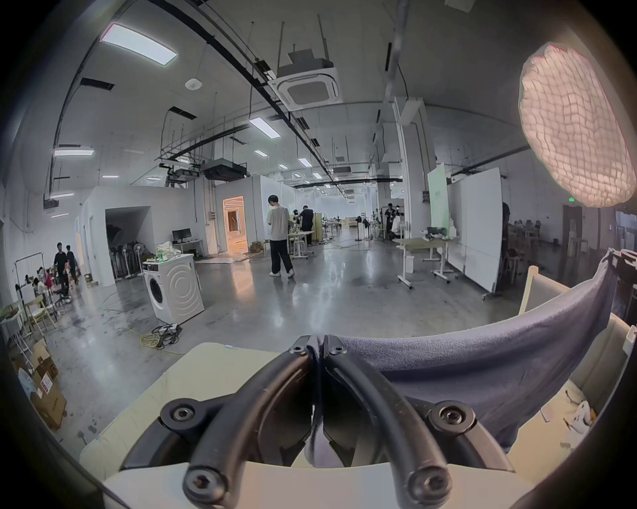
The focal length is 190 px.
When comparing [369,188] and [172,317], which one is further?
[369,188]

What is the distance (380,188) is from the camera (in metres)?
6.481

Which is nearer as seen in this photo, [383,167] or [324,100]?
[324,100]

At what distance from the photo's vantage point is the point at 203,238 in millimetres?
6384

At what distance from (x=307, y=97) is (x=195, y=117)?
14.133ft

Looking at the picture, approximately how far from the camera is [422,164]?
479.4 cm

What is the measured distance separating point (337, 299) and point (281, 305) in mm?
807

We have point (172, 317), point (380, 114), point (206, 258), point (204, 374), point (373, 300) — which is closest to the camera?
point (204, 374)

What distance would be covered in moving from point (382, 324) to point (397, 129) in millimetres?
6187

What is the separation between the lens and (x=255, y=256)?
6.148 metres

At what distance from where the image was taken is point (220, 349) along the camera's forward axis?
0.916 meters

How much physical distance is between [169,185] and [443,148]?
10.574m

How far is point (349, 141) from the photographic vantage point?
6.604 m

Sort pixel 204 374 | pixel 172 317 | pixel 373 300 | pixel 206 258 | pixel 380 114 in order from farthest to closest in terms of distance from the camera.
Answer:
1. pixel 206 258
2. pixel 380 114
3. pixel 373 300
4. pixel 172 317
5. pixel 204 374

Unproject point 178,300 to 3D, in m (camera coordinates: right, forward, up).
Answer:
(-1.765, 1.921, -0.568)

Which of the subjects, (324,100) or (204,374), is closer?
(204,374)

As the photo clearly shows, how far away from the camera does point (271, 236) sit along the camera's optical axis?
344.9 centimetres

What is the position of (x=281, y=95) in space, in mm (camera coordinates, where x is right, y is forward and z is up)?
(-609, 2318, 2590)

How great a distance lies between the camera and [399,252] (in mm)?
5177

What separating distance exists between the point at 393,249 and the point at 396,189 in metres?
2.481

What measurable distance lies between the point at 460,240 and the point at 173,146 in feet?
30.058

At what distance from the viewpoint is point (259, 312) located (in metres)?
2.392

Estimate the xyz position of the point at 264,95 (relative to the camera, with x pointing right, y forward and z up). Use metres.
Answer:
(-1.002, 2.606, 2.979)
